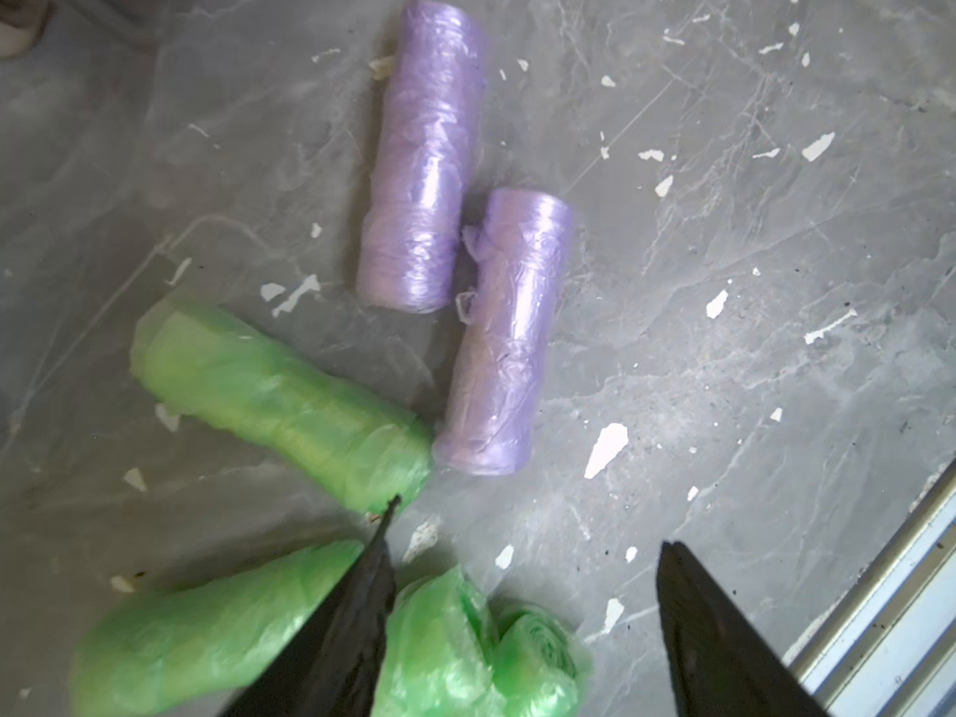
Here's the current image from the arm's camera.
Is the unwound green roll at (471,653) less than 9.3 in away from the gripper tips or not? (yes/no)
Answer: yes
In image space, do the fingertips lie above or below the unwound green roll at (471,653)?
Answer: above
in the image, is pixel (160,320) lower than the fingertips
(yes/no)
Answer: no
